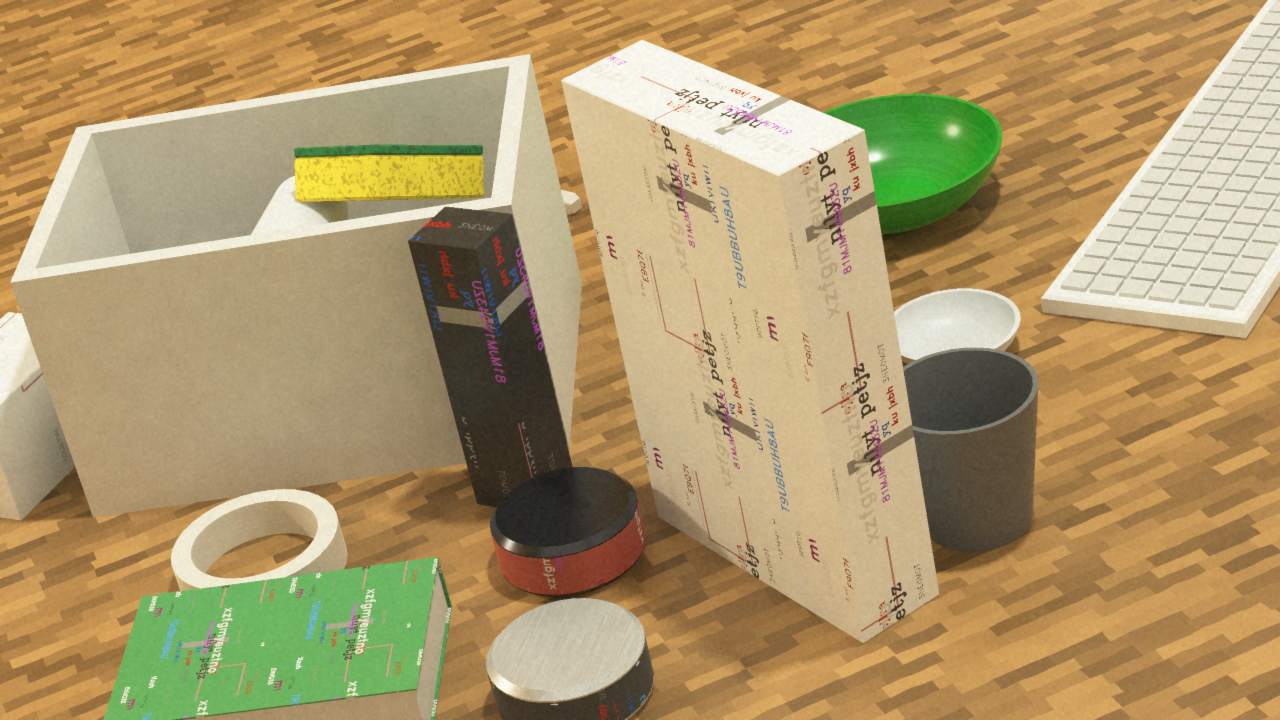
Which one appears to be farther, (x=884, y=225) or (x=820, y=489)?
(x=884, y=225)

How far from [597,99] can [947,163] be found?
0.500 m

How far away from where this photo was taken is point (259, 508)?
164.5 centimetres

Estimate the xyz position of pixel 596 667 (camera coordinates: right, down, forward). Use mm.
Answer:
(-22, 159, 1428)

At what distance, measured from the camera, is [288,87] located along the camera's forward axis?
2.201 m

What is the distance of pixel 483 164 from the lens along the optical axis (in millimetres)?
1786

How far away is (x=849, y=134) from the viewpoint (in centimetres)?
133.6

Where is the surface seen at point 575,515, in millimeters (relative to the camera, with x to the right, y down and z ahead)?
(-36, 87, 1550)

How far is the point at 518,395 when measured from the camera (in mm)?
1581

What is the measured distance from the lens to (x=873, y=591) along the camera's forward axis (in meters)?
1.451

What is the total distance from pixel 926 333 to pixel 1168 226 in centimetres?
17.1

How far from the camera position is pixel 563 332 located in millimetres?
1723

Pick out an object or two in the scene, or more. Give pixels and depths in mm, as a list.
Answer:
- sponge (388, 172): 1647 mm

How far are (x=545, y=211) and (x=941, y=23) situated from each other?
484 millimetres

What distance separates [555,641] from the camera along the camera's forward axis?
57.23 inches

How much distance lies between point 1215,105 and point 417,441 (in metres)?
0.593

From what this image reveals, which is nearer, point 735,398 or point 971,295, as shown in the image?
point 735,398

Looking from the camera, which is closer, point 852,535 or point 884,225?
point 852,535
